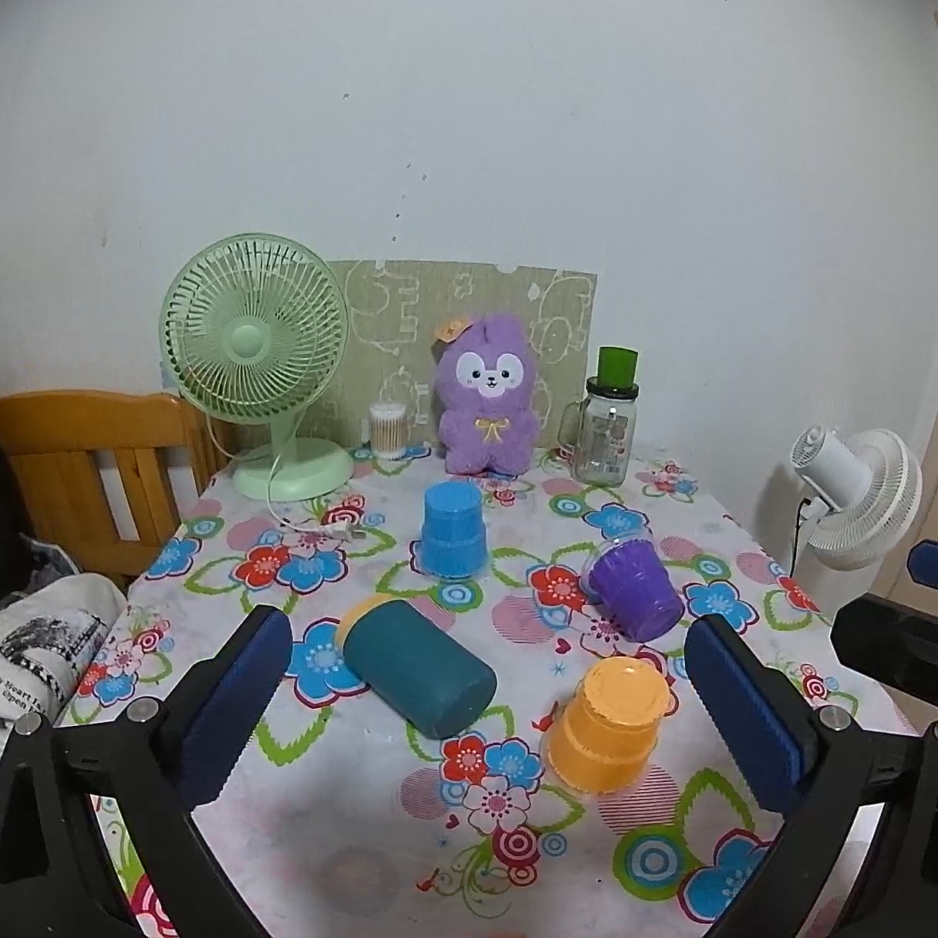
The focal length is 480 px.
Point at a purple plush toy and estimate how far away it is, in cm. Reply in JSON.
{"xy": [487, 372], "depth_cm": 63.0}
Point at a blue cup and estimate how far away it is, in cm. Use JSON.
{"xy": [452, 546], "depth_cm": 42.8}
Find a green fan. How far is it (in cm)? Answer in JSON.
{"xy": [255, 316], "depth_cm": 42.5}
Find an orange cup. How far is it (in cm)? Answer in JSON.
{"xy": [602, 740], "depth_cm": 22.8}
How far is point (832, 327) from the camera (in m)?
0.742
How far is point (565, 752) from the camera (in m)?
0.248
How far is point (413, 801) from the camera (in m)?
0.242
